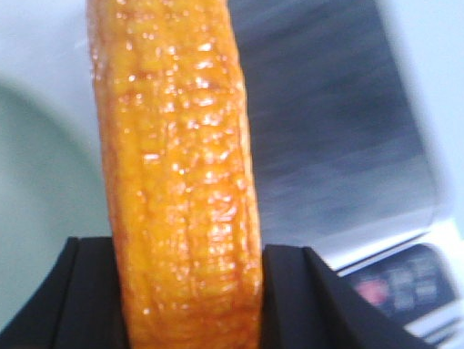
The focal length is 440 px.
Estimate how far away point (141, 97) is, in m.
0.091
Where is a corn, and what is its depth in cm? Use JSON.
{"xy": [169, 90], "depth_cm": 9.2}
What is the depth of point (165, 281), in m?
0.088
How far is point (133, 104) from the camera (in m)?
0.091
